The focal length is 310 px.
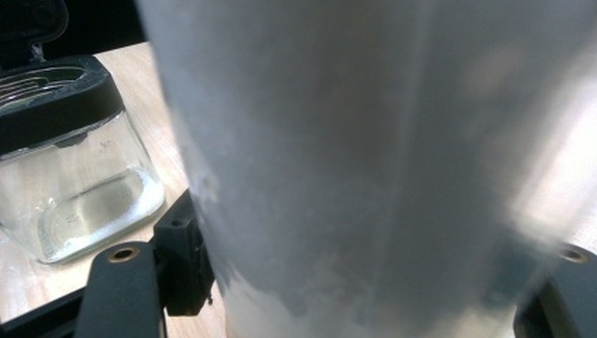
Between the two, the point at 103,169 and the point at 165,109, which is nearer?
the point at 103,169

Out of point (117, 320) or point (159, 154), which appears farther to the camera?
point (159, 154)

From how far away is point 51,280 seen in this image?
154 mm

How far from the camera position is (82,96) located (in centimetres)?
13.0

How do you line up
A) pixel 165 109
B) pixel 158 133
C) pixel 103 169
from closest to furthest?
pixel 103 169, pixel 158 133, pixel 165 109

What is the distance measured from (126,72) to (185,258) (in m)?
0.414

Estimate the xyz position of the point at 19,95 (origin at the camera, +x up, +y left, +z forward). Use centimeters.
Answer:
(3.8, 14.2, 15.5)

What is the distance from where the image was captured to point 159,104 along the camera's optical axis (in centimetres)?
31.6

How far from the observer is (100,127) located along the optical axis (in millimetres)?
141

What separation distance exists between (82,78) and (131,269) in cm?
12.5

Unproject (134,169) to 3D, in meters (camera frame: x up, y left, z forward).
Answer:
(-0.001, 0.089, 0.166)

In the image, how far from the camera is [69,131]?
0.133m

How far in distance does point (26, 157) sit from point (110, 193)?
0.040m

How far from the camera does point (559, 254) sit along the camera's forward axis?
0.213ft

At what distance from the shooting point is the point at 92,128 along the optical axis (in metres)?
0.139

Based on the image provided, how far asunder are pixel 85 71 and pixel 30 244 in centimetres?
9.2

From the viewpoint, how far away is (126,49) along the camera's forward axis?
479mm
